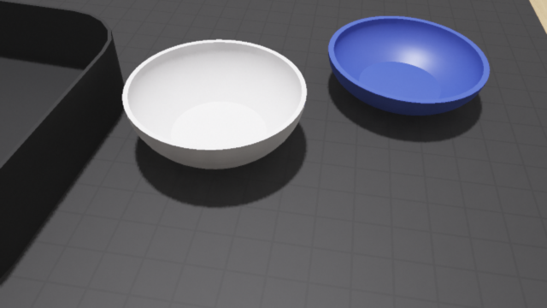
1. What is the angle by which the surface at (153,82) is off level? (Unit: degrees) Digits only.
67
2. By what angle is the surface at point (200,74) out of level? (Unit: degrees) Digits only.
56
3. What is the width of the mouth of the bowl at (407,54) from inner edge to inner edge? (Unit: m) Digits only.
0.102
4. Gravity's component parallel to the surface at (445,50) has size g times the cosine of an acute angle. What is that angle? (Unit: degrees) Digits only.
38
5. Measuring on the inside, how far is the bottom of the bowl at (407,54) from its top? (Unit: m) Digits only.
0.025
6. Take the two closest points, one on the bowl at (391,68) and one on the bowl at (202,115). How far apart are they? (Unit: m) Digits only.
0.032
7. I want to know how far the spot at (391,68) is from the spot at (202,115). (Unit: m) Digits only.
0.149
